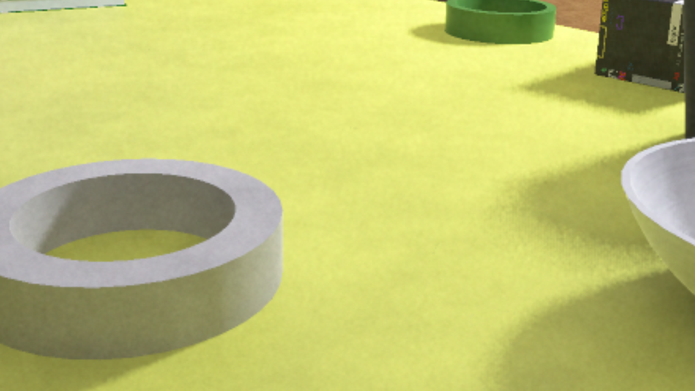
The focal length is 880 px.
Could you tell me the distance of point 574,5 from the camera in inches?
77.86

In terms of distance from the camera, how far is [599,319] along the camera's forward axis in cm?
29.5

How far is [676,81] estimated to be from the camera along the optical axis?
563 millimetres

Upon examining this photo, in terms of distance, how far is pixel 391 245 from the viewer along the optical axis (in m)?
0.34

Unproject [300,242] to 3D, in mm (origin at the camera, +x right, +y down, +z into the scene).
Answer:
(-18, 18, 345)

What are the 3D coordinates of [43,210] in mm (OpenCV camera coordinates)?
(-112, 5, 325)

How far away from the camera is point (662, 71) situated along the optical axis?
0.57m

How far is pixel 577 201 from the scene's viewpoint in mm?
390

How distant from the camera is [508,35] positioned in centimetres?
68.5

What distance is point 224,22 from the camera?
0.74 meters

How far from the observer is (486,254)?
1.108ft
